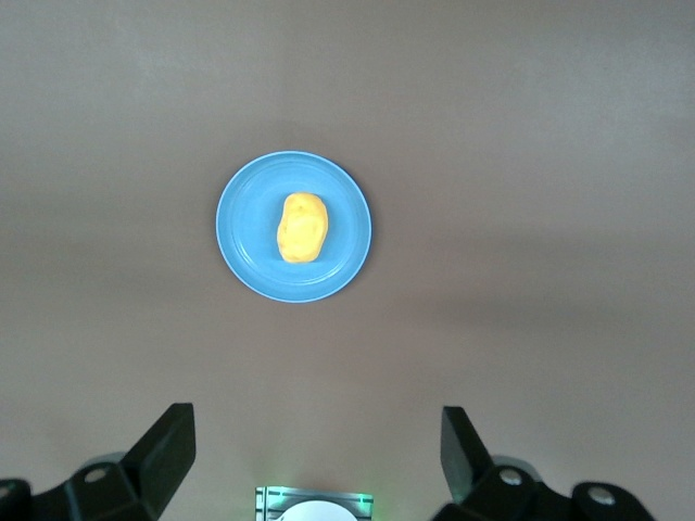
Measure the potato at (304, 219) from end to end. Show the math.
Physical span ≈ 8.6 cm
Edge pixels: (294, 262), (311, 195)
Apparent span = √((311 − 294)² + (262 − 195)²) = 69 px
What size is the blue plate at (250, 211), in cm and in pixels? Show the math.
Physical span ≈ 19.9 cm
Edge pixels: (216, 226), (370, 226)
Apparent span = 370 − 216 = 154 px
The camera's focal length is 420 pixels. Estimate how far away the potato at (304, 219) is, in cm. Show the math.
Depth = focal length × physical span ÷ apparent span = 420 × 8.6 ÷ 69 = 52.3 cm
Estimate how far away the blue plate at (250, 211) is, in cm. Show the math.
Depth = focal length × physical span ÷ apparent span = 420 × 19.9 ÷ 154 = 54.3 cm
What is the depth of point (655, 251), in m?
0.56
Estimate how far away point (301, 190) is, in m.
0.54
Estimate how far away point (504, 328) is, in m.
0.60
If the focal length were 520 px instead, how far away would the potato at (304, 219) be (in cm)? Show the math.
Depth = focal length × physical span ÷ apparent span = 520 × 8.6 ÷ 69 = 64.8 cm
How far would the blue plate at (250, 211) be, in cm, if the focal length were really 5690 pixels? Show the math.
Depth = focal length × physical span ÷ apparent span = 5690 × 19.9 ÷ 154 = 735.3 cm
